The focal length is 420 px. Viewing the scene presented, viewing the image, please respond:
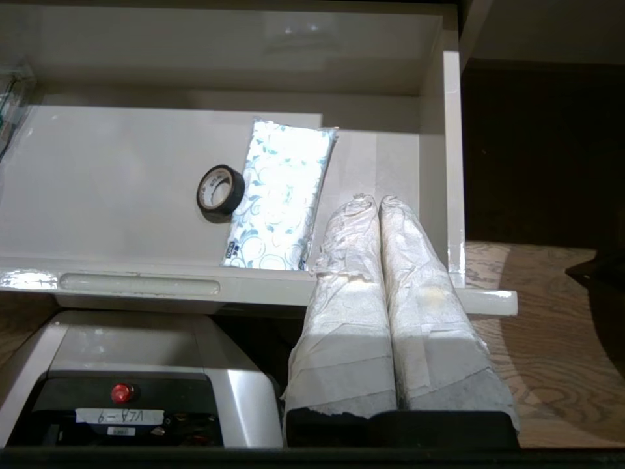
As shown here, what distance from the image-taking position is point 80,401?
0.636m

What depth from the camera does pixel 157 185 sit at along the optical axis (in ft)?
1.828

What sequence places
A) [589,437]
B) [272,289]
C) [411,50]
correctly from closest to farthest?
[272,289] < [411,50] < [589,437]

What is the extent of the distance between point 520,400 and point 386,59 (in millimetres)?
709

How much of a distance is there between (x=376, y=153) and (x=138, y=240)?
1.055ft

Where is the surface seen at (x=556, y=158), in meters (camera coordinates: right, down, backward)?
(0.559, -0.174, -0.924)

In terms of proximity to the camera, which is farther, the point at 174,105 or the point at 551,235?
the point at 551,235

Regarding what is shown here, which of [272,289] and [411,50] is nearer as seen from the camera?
[272,289]

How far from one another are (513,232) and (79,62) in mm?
833

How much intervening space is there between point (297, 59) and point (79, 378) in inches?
21.73

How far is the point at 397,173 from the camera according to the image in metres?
0.540

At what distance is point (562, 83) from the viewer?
979 mm

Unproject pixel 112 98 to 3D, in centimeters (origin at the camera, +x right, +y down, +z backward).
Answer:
(-27.2, -18.7, -59.5)

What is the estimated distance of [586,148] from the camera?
0.925 meters

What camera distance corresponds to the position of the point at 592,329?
830 millimetres

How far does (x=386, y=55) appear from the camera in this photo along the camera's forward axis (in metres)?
0.486

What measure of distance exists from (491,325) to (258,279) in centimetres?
68.7

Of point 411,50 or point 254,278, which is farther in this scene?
point 411,50

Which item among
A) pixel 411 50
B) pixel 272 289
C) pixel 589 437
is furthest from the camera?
pixel 589 437

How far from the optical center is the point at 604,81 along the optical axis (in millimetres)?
973

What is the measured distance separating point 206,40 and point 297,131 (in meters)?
0.143

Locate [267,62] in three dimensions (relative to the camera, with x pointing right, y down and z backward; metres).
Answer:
(-0.053, -0.209, -0.517)

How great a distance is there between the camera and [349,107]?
567 mm
